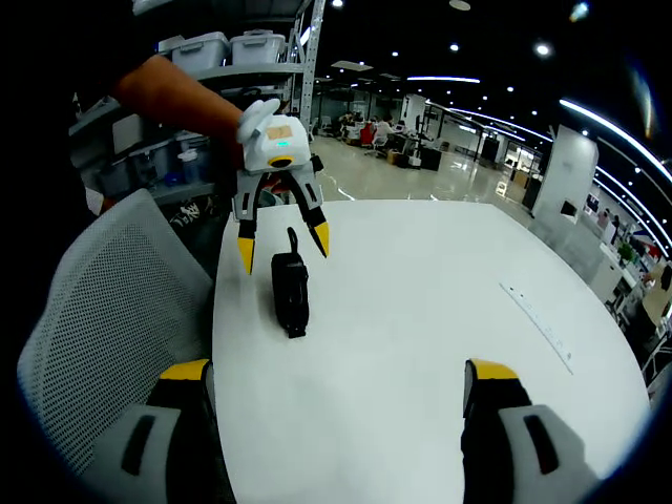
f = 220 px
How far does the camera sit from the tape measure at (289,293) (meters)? approximately 0.277 meters
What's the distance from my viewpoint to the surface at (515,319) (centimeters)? approximately 33.4 centimeters
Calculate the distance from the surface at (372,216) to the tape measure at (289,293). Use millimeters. approximately 392 millimeters
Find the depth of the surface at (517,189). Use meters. approximately 4.049 meters
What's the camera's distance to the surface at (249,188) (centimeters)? approximately 24.6 centimeters
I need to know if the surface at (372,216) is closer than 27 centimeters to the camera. no
